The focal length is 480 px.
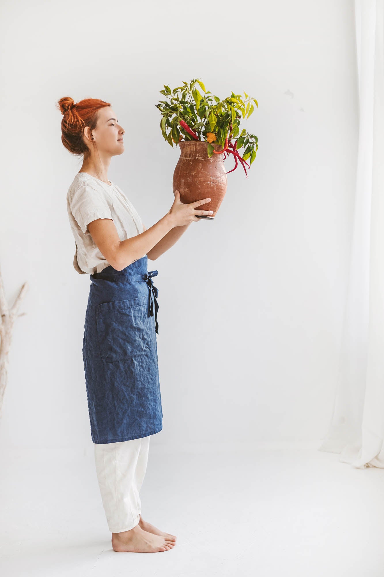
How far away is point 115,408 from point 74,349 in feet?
3.02

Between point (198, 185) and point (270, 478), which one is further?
point (270, 478)

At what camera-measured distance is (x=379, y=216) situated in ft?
7.38

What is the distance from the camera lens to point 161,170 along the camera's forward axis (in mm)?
2381

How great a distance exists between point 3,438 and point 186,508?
107cm

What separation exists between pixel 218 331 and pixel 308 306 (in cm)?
48

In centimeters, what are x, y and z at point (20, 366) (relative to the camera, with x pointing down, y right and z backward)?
(39, -86, -244)

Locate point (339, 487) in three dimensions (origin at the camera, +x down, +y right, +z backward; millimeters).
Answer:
(848, 628, -2062)

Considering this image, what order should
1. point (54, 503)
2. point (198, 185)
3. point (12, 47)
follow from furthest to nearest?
point (12, 47) > point (54, 503) > point (198, 185)

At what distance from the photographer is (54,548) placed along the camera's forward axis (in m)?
1.65

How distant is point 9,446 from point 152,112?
1.80 metres

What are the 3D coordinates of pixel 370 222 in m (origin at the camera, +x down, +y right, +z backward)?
(-0.31, 0.85, -2.30)

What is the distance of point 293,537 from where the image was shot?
168cm

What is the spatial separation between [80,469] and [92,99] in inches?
64.6

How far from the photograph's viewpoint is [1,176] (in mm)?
2369

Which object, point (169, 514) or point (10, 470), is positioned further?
point (10, 470)

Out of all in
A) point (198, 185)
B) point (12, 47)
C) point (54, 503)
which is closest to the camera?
point (198, 185)

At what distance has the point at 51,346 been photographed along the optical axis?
243cm

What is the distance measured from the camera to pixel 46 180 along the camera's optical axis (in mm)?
2375

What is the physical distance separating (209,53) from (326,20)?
60 cm

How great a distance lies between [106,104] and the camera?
166cm

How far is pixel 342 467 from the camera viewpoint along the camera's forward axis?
2.26m

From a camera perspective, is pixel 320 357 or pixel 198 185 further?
pixel 320 357
